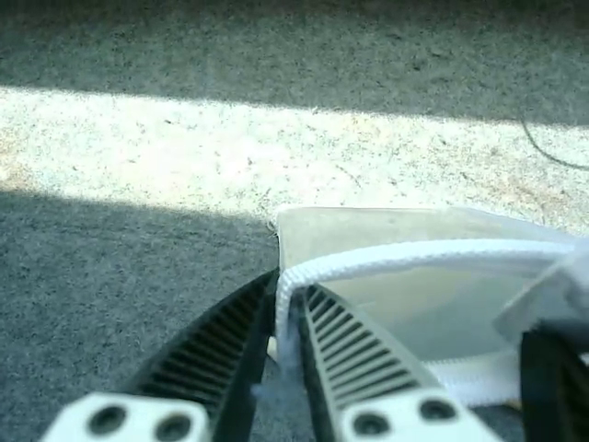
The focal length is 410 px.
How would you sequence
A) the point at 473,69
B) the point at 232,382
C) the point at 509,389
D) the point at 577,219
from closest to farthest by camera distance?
the point at 232,382 < the point at 509,389 < the point at 577,219 < the point at 473,69

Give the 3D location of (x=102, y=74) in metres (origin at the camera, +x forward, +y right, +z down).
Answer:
(0.334, -0.152, -0.117)

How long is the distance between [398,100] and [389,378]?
28.3 centimetres

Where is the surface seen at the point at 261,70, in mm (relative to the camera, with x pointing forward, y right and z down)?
(335, -26, -121)

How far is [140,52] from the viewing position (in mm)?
338

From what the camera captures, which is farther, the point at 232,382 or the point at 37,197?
the point at 37,197

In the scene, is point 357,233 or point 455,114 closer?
point 357,233

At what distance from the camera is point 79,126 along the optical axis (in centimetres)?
32.4

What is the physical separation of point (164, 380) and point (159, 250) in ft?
0.75

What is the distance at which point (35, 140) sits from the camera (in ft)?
1.05

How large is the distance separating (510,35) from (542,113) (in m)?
0.07

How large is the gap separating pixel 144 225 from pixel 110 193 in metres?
0.04

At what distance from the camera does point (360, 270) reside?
0.423 ft

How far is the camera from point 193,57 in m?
0.34

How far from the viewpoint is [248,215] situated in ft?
1.02

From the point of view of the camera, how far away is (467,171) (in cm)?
31.9

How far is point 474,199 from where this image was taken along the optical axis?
0.31m

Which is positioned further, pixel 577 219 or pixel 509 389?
pixel 577 219

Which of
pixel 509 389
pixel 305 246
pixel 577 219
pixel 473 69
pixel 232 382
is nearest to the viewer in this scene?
pixel 232 382

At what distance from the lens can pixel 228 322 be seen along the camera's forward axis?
0.353ft

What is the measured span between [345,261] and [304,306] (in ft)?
0.07

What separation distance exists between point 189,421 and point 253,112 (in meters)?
0.28

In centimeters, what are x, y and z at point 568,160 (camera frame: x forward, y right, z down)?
(32.1, 21.1, -4.6)
